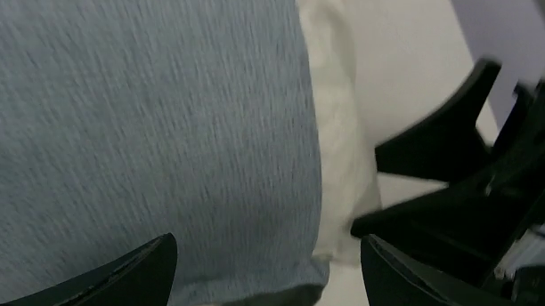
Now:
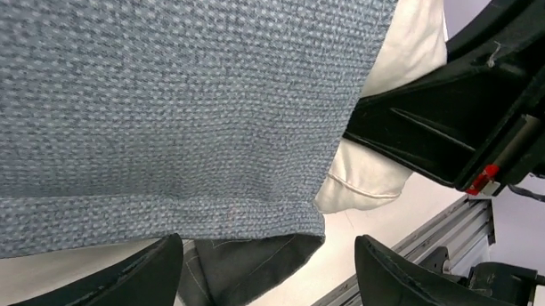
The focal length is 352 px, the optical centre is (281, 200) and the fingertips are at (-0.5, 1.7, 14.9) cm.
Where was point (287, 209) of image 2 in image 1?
[289, 270]
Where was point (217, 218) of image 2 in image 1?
[239, 284]
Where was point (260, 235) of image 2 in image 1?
[274, 290]
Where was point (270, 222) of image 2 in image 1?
[279, 281]
